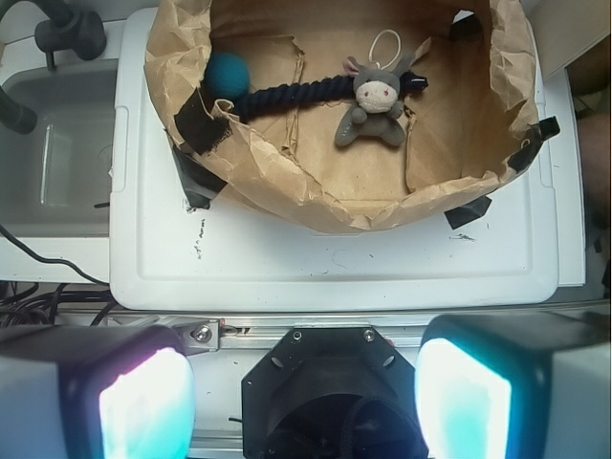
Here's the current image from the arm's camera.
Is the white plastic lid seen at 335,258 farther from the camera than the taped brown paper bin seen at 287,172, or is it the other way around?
white plastic lid

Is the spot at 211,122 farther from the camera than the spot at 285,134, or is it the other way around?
spot at 285,134

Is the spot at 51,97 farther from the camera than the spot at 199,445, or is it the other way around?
spot at 51,97

